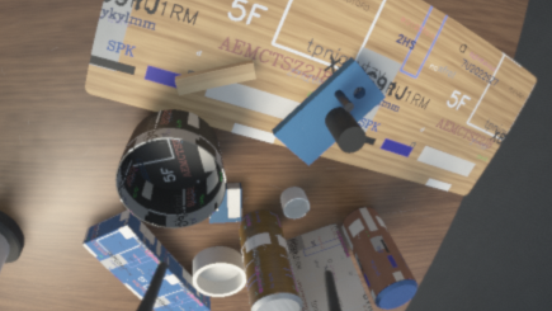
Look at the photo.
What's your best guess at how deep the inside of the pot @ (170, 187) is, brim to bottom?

About 58 millimetres.

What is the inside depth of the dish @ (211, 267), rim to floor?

About 23 millimetres.

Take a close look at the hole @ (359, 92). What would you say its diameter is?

About 14 millimetres.

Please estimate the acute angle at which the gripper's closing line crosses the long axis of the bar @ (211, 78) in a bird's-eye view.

About 10 degrees.

